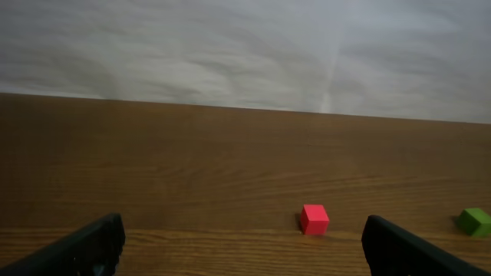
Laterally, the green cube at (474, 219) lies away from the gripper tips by 310 millimeters to the right.
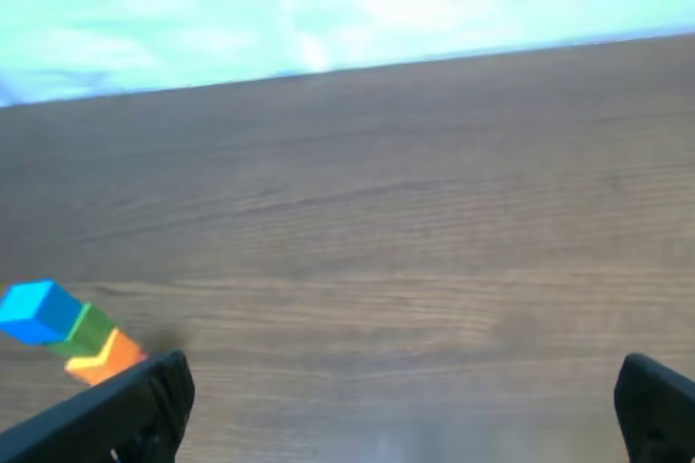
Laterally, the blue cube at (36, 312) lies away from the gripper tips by 258 millimeters to the left.
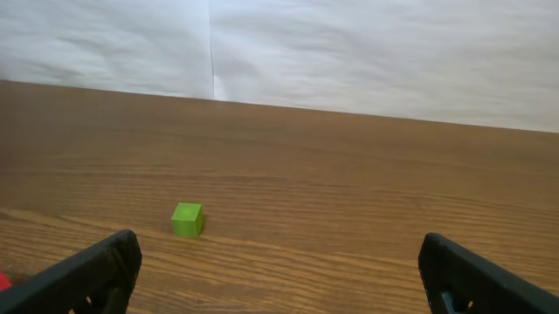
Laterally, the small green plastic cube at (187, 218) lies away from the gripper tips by 110 millimeters to the left.
